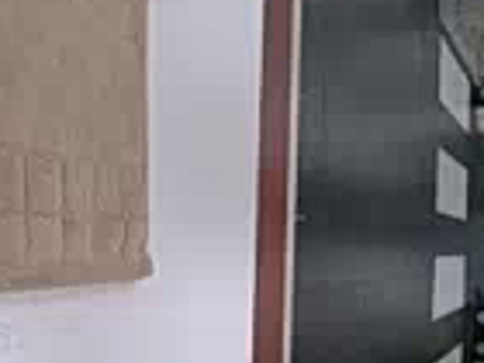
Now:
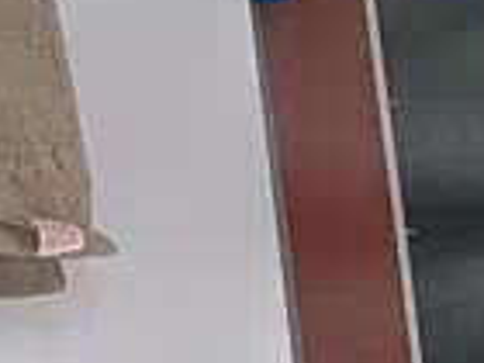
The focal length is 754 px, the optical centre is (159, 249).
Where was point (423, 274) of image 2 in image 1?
[303, 259]
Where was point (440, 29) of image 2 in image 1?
[353, 35]
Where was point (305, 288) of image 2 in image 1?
hidden
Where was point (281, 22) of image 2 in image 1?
hidden
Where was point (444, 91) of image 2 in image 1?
[347, 93]
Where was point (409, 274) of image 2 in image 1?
[292, 257]
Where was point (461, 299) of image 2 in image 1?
[332, 284]
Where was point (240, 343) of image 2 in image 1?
[225, 300]
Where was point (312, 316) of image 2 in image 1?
hidden
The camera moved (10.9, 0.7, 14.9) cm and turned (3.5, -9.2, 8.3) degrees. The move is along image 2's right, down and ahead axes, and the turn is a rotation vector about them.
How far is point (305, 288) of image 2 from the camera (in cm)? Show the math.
Same point in image 1: hidden, so can't triangulate
Depth ≈ 225.6 cm
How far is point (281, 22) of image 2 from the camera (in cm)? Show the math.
Same point in image 1: hidden, so can't triangulate
Depth ≈ 234.0 cm
